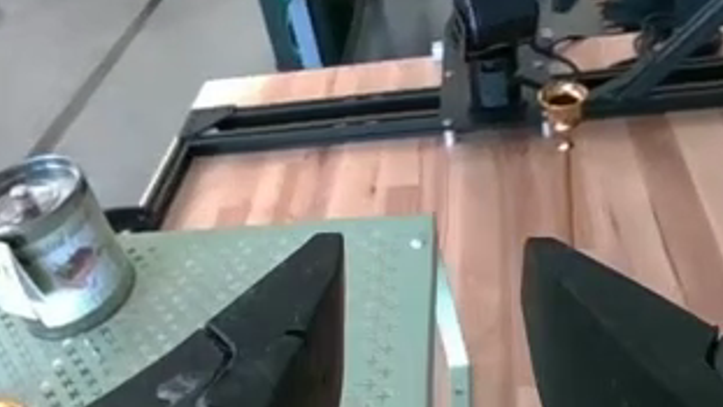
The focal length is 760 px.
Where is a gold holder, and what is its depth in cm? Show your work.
Position in the image: (561, 96)
Opposite edges: (562, 80), (562, 150)
Size in the image = 150 - 80 = 70 px
Physical size: about 5.1 cm
Distance = focal length * physical size / size in the image = 760 * 5.1 / 70 = 55.4 cm
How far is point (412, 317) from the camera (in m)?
0.439
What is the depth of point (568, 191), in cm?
73.9
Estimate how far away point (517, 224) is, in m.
0.714
